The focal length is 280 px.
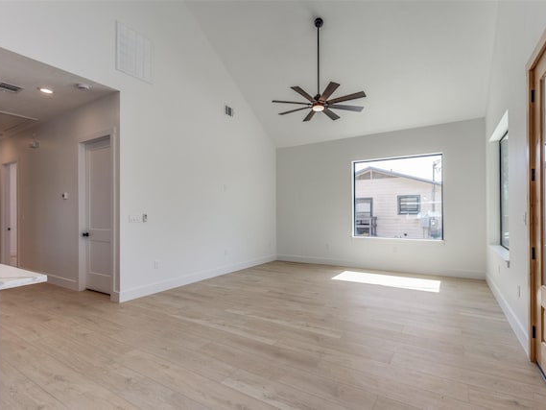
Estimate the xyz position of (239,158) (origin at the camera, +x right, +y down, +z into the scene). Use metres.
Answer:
(-0.75, -1.04, 6.30)

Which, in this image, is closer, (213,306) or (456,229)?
(213,306)

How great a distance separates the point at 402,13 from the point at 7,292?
734cm

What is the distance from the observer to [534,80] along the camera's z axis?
229 centimetres

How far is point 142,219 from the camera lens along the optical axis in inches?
169

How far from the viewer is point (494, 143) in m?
4.68

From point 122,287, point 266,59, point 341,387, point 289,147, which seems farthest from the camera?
point 289,147

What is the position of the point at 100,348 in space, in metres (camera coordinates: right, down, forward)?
(-1.63, 1.35, 2.67)

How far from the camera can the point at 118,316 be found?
11.4 ft

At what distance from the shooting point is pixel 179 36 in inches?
191

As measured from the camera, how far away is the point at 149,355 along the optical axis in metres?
2.52

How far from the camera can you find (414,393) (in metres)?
1.94

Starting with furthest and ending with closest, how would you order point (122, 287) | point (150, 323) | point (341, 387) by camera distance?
1. point (122, 287)
2. point (150, 323)
3. point (341, 387)

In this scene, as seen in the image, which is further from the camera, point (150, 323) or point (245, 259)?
point (245, 259)

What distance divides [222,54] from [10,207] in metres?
5.91

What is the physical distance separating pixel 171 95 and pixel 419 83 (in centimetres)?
431

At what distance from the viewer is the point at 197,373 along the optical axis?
223 centimetres

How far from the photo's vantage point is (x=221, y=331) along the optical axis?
9.85 ft

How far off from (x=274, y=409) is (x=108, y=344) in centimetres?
186

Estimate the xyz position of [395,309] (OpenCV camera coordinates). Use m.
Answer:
(1.61, 1.36, 3.62)

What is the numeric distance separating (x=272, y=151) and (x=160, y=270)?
4.21 m

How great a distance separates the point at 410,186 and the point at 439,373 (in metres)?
4.45

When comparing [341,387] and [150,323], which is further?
[150,323]
